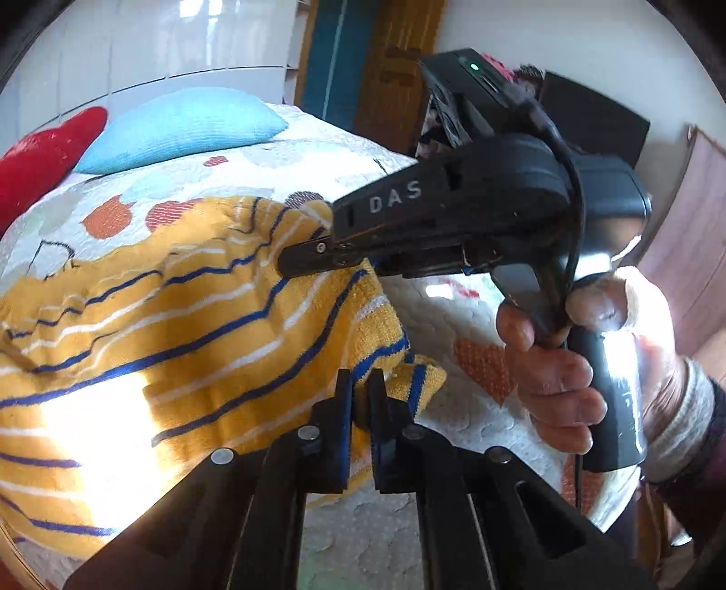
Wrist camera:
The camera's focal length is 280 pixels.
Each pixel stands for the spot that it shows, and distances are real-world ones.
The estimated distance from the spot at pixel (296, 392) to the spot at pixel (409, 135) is 270.7cm.
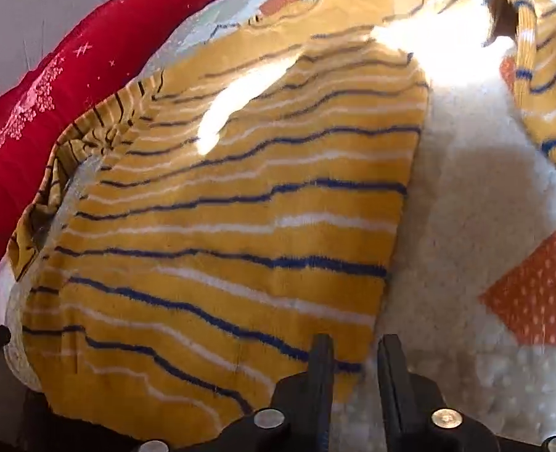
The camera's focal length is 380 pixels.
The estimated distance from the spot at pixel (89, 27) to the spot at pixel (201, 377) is 81.8cm.
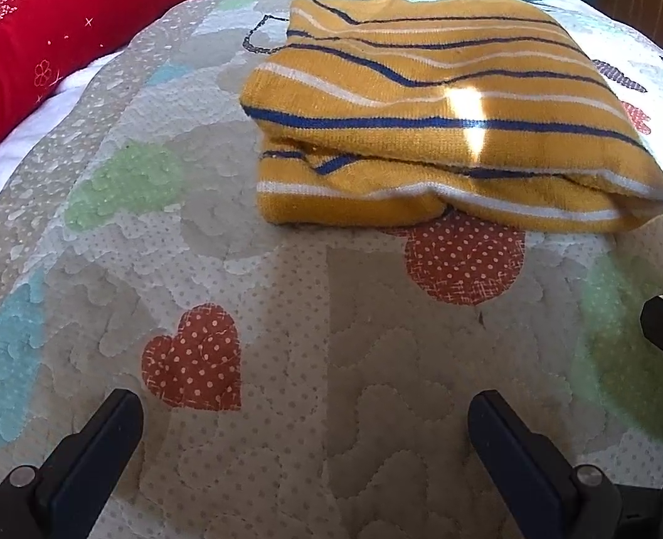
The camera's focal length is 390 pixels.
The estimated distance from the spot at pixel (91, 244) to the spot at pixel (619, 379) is 26.0cm.
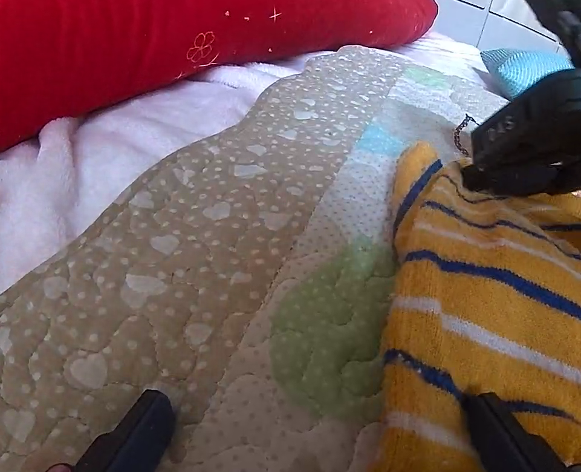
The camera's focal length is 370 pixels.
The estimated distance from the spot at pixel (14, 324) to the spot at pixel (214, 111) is 21.7cm.
